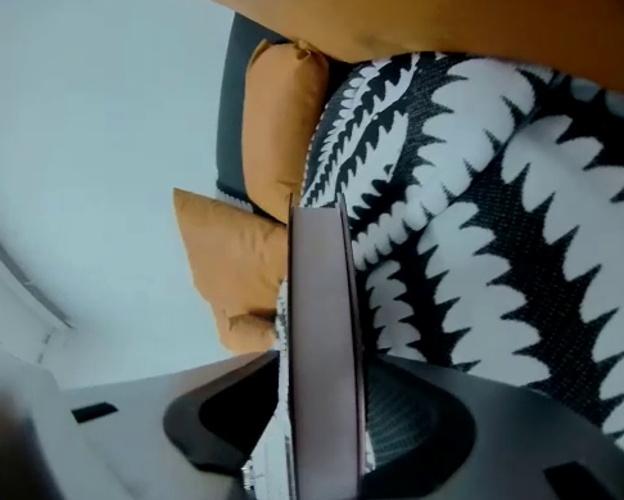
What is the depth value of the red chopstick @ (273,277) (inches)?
not found
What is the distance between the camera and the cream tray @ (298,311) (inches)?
not visible
Can you see the book? Reply YES or NO.
YES
